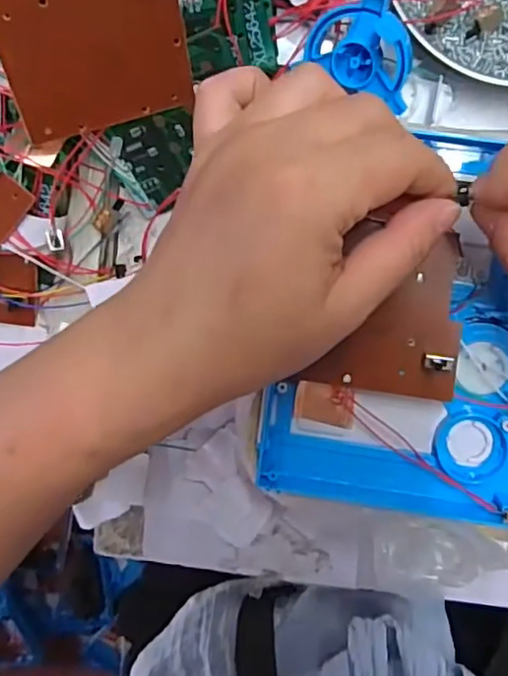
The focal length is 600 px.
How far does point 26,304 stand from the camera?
11.88 inches

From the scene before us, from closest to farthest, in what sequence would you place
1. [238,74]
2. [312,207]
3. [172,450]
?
1. [312,207]
2. [238,74]
3. [172,450]

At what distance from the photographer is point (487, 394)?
260mm

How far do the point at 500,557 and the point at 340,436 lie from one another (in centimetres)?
8.6

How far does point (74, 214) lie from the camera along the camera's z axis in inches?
11.93

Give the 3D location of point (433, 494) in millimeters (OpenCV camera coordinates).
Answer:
(81, 68, 271)

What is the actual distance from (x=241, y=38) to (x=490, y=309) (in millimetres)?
165

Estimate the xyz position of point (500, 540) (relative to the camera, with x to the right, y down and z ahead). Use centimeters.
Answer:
(10.9, 8.7, 26.7)

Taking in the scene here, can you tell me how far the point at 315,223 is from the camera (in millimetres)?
174

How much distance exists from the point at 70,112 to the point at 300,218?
131mm

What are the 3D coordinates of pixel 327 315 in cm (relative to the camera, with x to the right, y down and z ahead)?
(2.4, -0.8, 18.9)

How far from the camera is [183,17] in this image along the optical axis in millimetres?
240

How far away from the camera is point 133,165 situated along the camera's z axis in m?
0.285

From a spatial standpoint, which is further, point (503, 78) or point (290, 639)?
point (290, 639)

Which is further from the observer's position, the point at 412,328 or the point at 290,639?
the point at 290,639

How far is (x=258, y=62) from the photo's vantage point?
0.266 metres

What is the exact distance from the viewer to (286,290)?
7.16 inches

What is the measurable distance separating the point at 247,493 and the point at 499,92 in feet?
0.765

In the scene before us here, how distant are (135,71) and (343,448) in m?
0.190

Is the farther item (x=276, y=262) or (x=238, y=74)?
(x=238, y=74)

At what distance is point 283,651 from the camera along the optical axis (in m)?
0.351

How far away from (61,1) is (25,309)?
0.147m

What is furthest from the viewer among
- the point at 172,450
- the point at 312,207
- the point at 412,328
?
the point at 172,450
